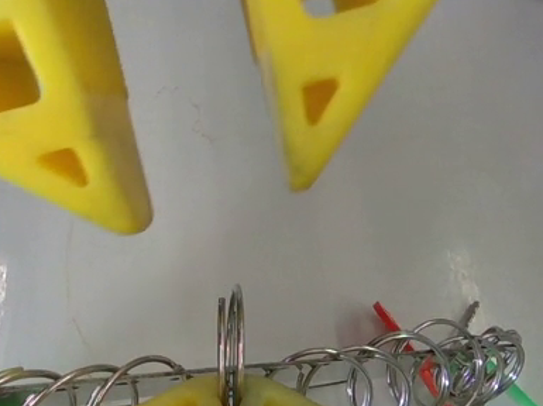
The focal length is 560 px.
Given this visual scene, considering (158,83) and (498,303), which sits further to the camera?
(158,83)

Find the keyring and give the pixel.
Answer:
[232, 337]

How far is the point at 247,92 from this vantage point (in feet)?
0.816

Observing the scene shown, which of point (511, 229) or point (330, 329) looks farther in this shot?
point (511, 229)

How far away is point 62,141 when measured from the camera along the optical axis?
67 mm

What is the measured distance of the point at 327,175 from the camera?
0.233m

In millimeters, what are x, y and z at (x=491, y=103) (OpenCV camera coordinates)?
(101, -46, 265)

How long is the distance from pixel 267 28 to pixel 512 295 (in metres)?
0.188

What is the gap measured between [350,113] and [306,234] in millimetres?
149

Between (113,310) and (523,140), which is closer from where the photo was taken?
(113,310)

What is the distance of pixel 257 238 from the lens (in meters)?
0.214

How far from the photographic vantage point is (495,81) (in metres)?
0.272

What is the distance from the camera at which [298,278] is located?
0.209 m

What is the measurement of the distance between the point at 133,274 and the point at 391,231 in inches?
4.01

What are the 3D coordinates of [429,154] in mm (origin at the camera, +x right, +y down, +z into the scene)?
(68, -21, 246)

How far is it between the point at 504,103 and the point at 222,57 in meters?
0.132

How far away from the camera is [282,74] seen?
6.6cm

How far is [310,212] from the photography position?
0.733ft
